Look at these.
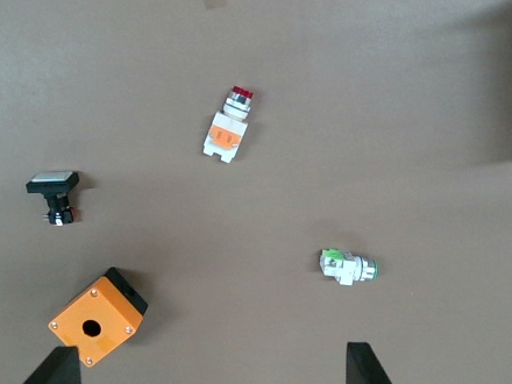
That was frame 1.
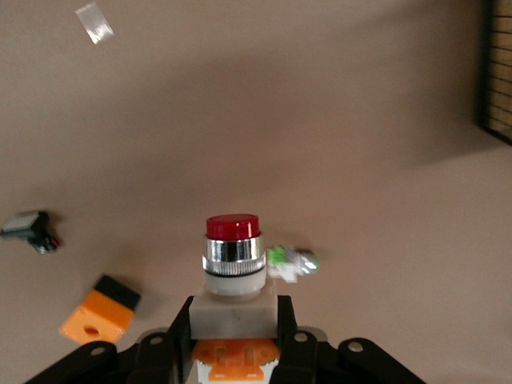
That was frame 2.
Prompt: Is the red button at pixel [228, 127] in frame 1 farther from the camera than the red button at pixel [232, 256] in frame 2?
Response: yes

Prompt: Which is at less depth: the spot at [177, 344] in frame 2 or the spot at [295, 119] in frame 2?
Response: the spot at [177, 344] in frame 2

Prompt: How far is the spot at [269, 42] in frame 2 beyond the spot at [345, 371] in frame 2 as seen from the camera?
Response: 19.1 cm

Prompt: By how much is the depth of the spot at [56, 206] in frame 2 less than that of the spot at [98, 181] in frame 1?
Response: 12.3 cm

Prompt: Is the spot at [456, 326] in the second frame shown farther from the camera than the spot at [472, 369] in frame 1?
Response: no

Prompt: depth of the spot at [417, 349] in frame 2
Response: 51.3 cm

